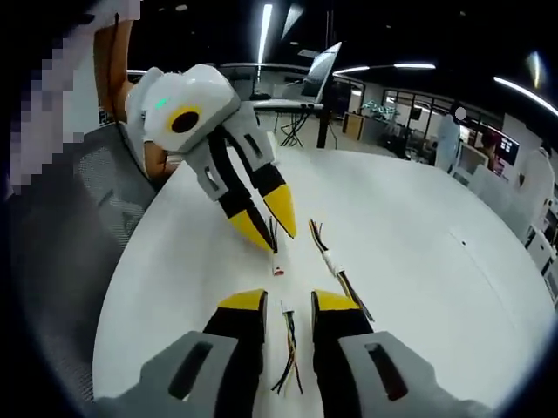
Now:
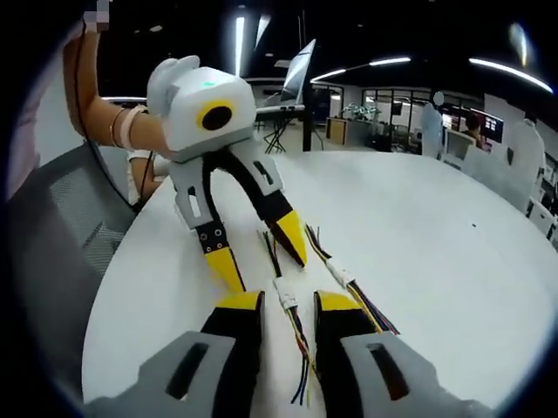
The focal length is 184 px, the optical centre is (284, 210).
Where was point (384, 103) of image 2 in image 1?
[404, 105]
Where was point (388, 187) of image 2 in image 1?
[391, 194]
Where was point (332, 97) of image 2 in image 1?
[353, 92]
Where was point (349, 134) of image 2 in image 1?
[365, 131]
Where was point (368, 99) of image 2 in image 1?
[388, 99]
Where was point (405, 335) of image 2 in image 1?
[379, 325]
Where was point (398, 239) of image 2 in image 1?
[389, 243]
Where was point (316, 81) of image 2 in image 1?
[338, 74]
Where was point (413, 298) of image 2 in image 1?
[392, 296]
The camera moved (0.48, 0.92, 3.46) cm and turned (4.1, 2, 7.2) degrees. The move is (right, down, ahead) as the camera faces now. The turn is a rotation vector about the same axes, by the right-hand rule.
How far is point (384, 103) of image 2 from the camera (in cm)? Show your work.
Same point in image 1: (404, 105)
Lens distortion: too large to triangulate
Estimated depth ≈ 447.3 cm
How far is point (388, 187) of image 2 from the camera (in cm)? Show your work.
Same point in image 1: (391, 194)
Lens distortion: too large to triangulate
Estimated depth ≈ 35.2 cm
